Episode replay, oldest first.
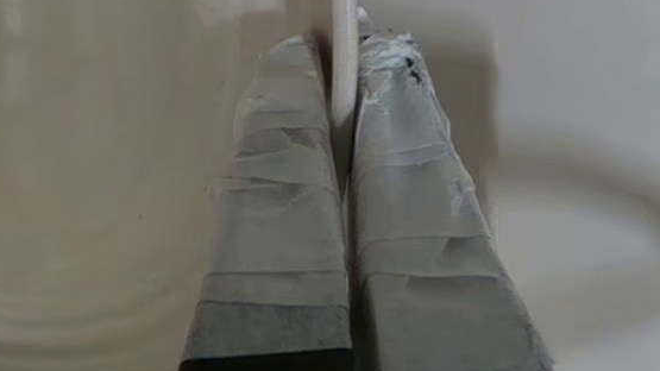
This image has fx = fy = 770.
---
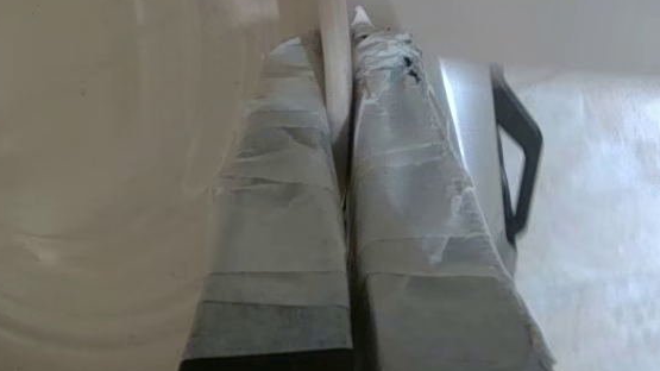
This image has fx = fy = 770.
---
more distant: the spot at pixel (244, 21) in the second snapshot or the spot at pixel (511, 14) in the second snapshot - The spot at pixel (511, 14) in the second snapshot
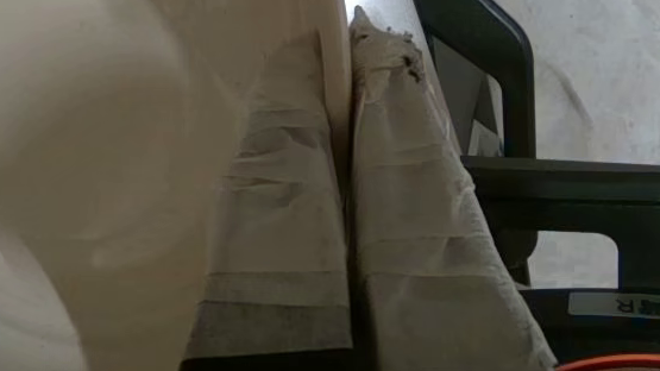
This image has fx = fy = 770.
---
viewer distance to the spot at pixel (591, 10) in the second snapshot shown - 18.8 cm
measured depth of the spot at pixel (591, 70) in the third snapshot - 62.3 cm
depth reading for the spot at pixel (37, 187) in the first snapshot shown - 20.6 cm
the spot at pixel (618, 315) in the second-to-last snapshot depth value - 123.5 cm
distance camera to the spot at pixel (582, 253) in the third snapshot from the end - 20.1 cm
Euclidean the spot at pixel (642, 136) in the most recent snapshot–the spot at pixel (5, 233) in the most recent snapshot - 55.2 cm
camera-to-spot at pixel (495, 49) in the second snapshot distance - 19.7 cm
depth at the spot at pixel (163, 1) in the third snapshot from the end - 18.1 cm
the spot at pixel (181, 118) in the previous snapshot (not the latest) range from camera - 18.0 cm
